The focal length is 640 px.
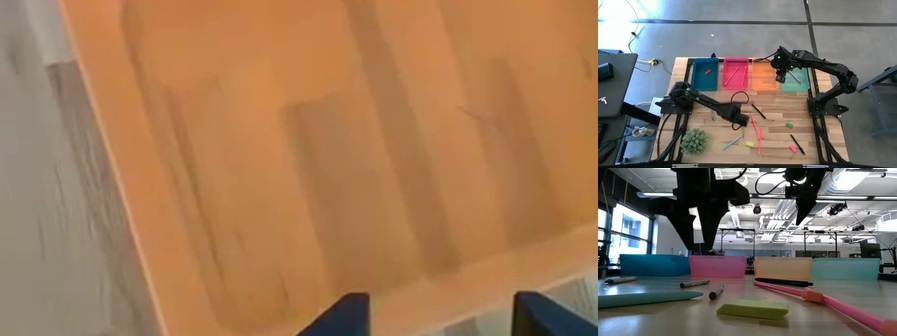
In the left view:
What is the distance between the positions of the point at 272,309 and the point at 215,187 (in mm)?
61

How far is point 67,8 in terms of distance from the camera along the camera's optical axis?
0.238 metres

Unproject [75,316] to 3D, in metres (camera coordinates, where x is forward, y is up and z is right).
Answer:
(0.288, -0.065, -0.095)

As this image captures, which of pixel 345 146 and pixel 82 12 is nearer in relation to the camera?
pixel 82 12

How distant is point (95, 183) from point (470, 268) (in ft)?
0.576

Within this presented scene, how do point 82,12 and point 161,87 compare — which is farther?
point 161,87

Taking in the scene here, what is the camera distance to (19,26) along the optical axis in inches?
11.81

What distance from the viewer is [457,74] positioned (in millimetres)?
305

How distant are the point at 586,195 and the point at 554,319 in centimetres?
24.1

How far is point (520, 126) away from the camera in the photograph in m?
0.304

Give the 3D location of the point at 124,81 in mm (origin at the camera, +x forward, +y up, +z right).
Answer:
(297, 37, -75)

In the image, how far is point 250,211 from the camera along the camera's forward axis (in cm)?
29.6

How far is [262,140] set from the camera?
0.299 metres

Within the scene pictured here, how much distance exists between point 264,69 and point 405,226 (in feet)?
0.322

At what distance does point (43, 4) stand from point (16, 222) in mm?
96

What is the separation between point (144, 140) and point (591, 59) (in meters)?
0.219

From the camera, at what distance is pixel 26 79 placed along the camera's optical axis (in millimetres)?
298

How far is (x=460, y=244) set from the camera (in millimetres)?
298

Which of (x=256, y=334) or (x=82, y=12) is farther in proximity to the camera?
(x=256, y=334)

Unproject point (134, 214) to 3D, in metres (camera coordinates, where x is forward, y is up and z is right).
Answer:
(0.230, -0.017, -0.056)

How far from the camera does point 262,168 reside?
0.978ft
